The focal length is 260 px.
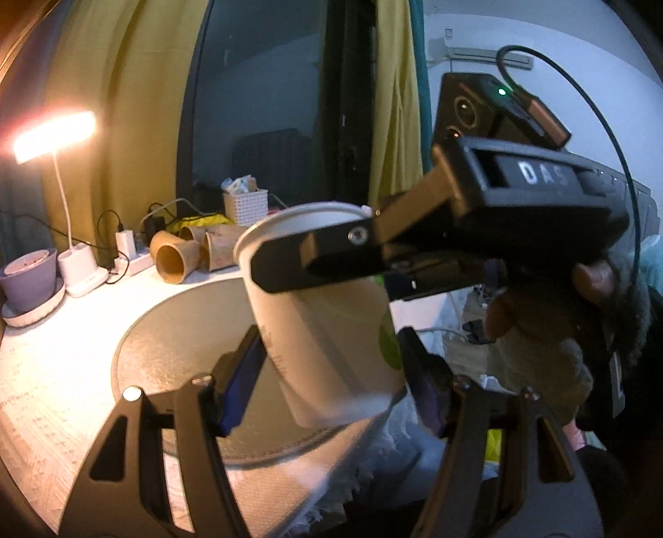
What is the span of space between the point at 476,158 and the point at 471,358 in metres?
1.537

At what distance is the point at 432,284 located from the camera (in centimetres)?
14.5

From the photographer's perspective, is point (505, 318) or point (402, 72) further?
point (402, 72)

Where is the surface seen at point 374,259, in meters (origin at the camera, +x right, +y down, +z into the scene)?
(0.013, -0.002, 0.072)

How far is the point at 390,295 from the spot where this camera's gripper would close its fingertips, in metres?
0.045

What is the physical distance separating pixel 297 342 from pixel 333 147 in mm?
1274

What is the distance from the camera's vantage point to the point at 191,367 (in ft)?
0.711

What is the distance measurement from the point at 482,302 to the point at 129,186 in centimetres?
219.2

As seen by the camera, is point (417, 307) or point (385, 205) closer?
point (385, 205)

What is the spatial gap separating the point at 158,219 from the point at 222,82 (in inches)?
18.80

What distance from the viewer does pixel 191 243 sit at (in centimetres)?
42.4

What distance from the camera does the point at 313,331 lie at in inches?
3.50

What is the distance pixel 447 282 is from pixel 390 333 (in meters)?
0.061

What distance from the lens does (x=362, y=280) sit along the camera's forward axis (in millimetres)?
96

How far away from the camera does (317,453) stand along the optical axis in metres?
0.149

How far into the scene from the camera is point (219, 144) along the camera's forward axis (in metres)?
0.654

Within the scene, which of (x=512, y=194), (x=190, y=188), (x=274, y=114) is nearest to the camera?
(x=512, y=194)

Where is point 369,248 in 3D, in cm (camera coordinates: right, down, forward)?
(1.1, -0.5, 6.9)

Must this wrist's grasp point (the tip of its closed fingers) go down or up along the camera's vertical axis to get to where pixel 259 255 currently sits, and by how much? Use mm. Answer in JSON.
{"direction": "up", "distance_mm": 39}

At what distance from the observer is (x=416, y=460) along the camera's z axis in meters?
0.269

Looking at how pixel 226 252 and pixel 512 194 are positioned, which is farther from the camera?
pixel 226 252

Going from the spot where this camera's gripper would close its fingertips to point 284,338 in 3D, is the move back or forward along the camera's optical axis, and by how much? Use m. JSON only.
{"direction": "back", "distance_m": 0.039}

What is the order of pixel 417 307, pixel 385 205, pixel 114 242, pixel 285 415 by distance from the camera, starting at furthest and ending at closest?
pixel 114 242 > pixel 417 307 > pixel 285 415 > pixel 385 205

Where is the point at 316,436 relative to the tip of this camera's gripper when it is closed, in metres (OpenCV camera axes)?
(-0.010, 0.095, 0.033)

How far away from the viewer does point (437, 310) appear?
1.130ft

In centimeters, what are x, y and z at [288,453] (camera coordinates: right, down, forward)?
(-3.1, 13.6, 14.6)

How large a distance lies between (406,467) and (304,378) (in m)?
0.316
